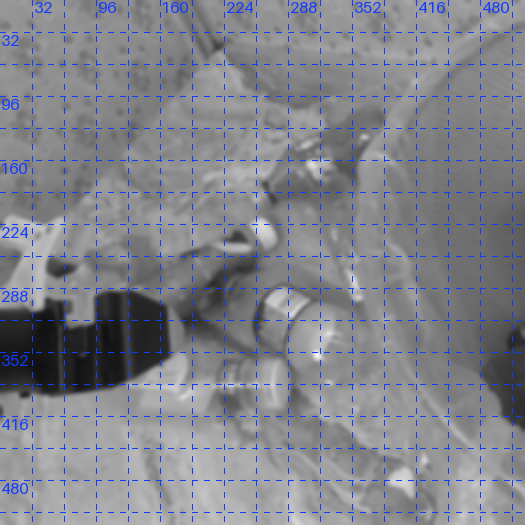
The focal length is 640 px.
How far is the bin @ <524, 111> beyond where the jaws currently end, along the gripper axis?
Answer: 238 millimetres
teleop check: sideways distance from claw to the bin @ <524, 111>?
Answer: right by 125 millimetres
